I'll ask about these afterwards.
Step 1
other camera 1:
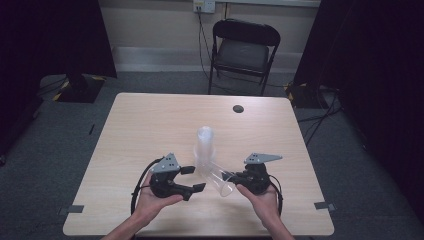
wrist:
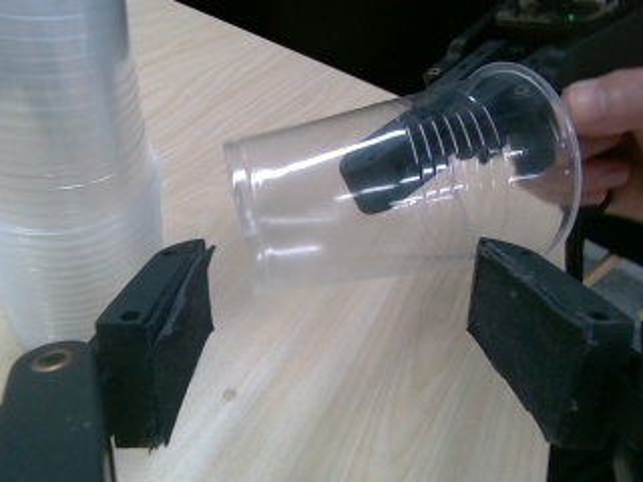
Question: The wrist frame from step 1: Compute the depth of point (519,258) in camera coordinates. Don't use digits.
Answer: nine centimetres

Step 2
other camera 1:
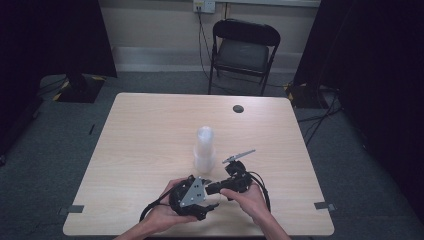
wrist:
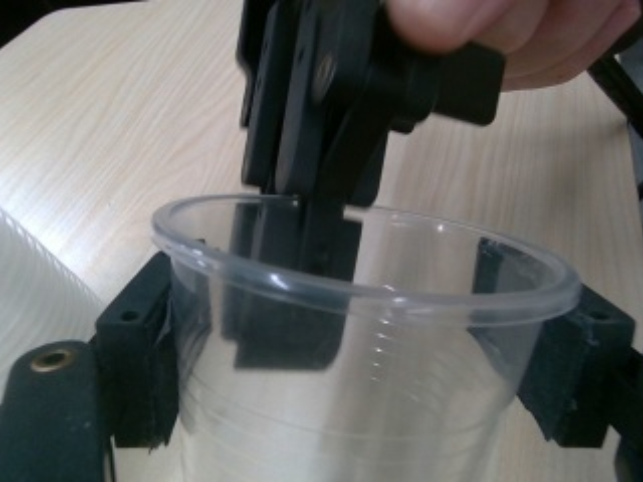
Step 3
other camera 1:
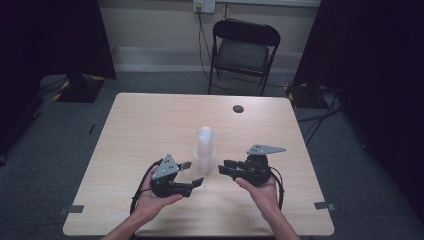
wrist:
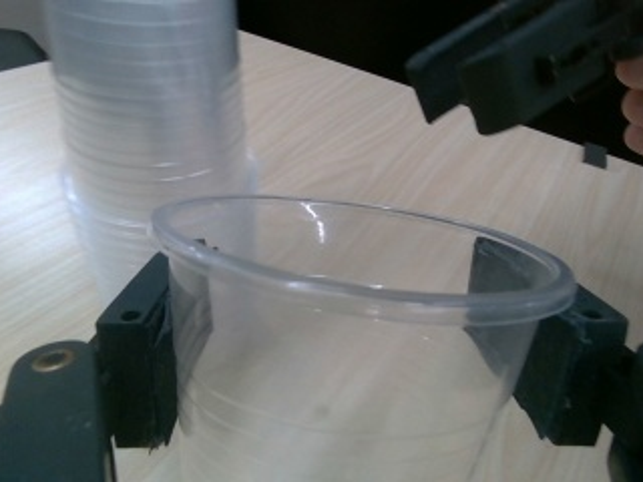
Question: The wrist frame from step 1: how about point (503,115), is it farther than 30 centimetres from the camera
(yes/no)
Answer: no

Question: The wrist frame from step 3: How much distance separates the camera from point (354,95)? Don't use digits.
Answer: forty-eight centimetres

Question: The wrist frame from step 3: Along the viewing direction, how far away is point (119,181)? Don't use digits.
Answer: thirteen centimetres

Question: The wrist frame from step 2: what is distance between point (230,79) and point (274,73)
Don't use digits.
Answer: twenty-four centimetres

